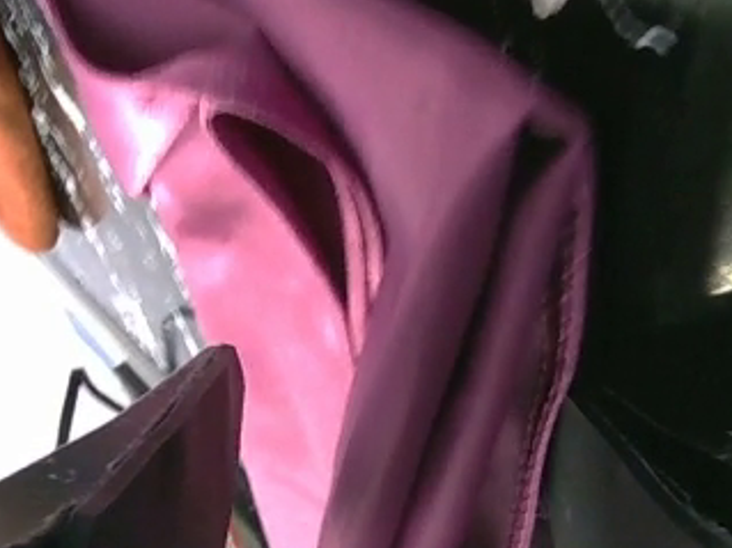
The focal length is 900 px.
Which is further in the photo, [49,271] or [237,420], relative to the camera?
[49,271]

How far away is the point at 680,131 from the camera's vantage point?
10.0cm

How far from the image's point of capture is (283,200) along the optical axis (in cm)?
16.6

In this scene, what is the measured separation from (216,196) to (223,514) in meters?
0.08

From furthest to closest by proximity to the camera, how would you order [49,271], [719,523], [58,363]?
[58,363] → [49,271] → [719,523]

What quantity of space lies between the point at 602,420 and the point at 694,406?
2.3cm

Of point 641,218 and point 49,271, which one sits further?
point 49,271

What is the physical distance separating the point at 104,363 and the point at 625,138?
0.65m

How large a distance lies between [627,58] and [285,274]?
106mm

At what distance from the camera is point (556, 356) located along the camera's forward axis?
0.420 ft

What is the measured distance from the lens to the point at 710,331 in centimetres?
11.3

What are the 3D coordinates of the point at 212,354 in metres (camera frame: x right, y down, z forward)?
(-0.024, 0.013, 0.142)

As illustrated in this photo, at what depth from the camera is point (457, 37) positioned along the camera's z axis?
118 mm

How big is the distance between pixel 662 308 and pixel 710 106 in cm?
3.3

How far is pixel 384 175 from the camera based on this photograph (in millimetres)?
130

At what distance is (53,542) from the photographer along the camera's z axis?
2.94 inches

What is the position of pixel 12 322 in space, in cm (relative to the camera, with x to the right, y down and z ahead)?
(-30.9, 4.2, 79.4)

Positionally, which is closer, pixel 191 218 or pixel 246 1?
pixel 246 1

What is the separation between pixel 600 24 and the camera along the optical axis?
10.2 cm

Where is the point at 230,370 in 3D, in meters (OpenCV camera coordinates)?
(-0.021, 0.015, 0.140)

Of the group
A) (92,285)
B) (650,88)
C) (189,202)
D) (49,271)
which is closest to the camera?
(650,88)

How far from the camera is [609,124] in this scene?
10.9 cm
